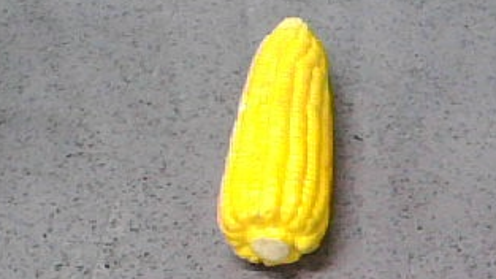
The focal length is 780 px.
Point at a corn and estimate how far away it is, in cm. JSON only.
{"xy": [278, 148], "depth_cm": 36.2}
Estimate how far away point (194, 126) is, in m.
0.444
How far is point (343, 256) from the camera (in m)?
0.379
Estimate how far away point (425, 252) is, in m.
0.380
